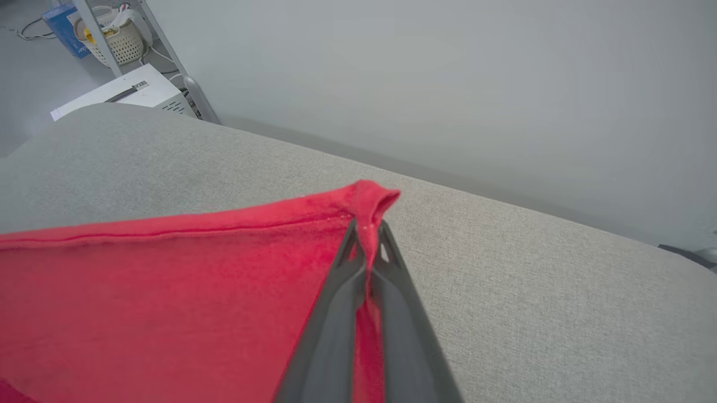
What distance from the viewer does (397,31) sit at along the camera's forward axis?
1.192 feet

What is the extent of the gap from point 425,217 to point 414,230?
0.068 ft

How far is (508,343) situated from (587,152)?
299 millimetres

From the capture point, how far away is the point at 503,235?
0.914ft

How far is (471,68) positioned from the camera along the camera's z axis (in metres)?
0.36

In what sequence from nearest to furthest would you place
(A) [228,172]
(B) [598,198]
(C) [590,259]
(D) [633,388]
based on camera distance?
1. (D) [633,388]
2. (C) [590,259]
3. (A) [228,172]
4. (B) [598,198]

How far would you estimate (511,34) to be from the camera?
0.31 metres

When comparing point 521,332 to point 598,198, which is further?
point 598,198

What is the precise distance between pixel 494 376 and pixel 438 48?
1.206 feet

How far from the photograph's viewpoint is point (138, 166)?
333mm

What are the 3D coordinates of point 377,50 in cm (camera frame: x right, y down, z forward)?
(3.0, -21.7, 39.9)

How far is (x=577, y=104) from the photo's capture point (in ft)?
1.08

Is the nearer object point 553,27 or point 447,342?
point 447,342

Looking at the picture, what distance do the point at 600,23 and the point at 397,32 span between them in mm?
220

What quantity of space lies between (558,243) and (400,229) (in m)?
0.16

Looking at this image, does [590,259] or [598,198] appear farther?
[598,198]

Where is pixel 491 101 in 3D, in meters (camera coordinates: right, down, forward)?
(0.186, -0.136, 0.378)

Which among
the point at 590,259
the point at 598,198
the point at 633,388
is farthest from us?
the point at 598,198

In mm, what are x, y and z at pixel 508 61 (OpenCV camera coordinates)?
(185, -168, 330)

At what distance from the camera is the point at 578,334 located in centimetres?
23.0

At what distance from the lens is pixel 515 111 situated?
1.227ft

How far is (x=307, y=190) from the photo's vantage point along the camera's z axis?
309mm

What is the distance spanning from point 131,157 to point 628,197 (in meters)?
0.69
